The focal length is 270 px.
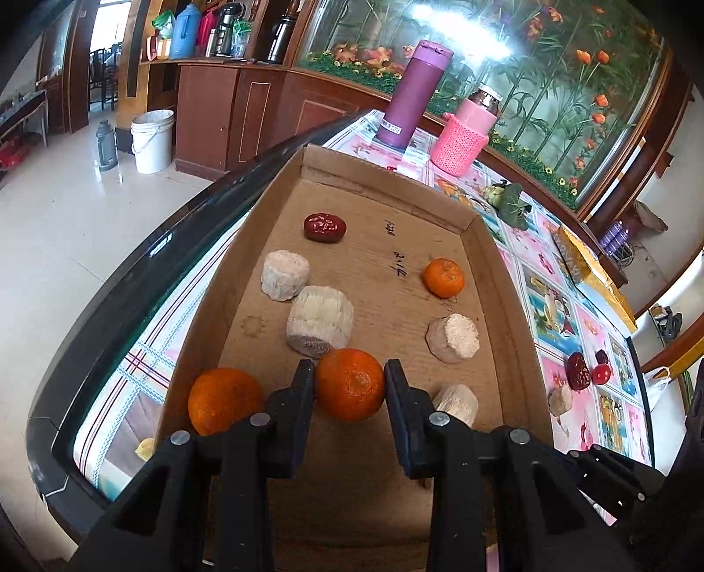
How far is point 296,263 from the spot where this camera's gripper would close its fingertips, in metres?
0.067

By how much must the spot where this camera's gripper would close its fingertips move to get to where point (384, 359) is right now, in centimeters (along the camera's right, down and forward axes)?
(2.1, 0.3, 2.8)

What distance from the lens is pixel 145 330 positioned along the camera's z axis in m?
0.119

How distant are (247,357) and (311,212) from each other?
0.140m

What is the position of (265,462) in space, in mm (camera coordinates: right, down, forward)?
(-24, 47, 63)

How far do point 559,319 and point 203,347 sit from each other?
384 mm

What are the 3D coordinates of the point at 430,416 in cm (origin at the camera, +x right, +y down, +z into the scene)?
(2.5, 3.8, 7.6)

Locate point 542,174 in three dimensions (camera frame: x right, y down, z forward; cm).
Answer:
(103.9, -66.2, 108.6)

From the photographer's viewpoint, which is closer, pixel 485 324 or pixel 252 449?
pixel 252 449

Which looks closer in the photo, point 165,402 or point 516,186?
point 165,402

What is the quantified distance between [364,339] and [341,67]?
1388 millimetres

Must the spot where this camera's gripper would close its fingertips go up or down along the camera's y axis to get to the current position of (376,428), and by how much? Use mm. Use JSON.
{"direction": "down", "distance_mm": 35}

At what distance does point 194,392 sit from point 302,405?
0.144ft

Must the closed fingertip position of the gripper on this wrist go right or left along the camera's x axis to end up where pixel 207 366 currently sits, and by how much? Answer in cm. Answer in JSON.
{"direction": "left", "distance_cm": 6.7}

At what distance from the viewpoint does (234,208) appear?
0.660 ft

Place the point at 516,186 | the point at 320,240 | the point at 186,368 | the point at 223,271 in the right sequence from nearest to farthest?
the point at 186,368
the point at 223,271
the point at 320,240
the point at 516,186

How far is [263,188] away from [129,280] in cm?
14.7

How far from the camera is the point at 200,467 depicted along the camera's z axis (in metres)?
0.057

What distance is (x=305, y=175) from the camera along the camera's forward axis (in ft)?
0.828

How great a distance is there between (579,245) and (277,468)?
0.725 m

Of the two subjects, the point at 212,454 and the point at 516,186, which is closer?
the point at 212,454

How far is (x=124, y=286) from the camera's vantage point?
126 millimetres

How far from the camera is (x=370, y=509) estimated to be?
0.340ft

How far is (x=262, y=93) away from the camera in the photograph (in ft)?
3.364

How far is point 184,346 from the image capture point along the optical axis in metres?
0.091

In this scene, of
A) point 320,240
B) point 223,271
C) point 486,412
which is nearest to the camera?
point 223,271

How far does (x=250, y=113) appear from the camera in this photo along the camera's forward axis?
1.093 meters
